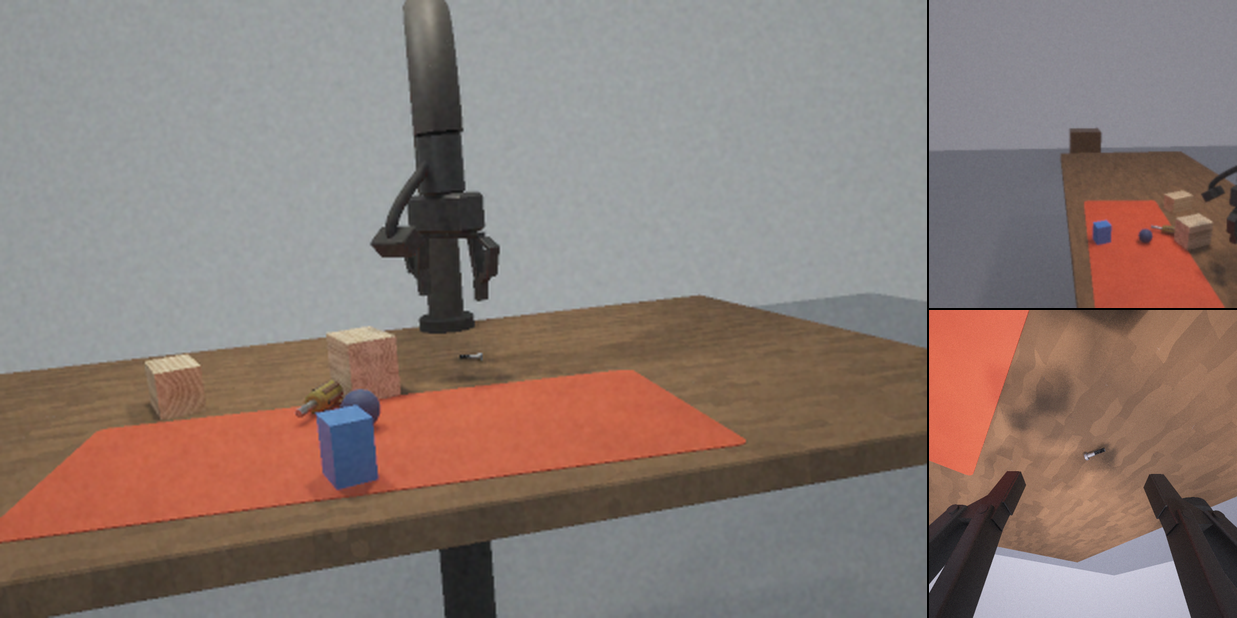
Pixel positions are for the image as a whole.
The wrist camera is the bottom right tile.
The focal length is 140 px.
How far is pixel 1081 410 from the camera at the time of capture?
6.05 inches

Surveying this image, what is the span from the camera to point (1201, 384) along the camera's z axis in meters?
0.136

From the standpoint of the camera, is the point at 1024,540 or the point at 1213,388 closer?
the point at 1213,388

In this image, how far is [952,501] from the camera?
0.277 meters

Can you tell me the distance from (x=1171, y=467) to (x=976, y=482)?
32.5cm

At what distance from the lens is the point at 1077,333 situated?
113 mm

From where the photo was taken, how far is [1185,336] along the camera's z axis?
0.371 feet

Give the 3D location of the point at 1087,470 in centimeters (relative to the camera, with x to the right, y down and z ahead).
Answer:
(0.7, 1.1, 21.6)

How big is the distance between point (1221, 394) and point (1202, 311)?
0.080m

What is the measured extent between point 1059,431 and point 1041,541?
0.385 metres

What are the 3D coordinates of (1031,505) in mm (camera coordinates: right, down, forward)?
(-107, 87, 283)

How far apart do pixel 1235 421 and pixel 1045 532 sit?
42.3 cm

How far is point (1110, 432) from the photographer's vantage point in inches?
6.75

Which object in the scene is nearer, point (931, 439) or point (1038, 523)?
point (931, 439)

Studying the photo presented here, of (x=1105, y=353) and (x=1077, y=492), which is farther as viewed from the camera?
(x=1077, y=492)

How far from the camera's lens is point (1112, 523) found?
13.04 inches

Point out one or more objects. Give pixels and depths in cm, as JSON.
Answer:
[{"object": "bolt", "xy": [1093, 453], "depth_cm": 18.4}]

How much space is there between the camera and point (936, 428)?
0.555 feet
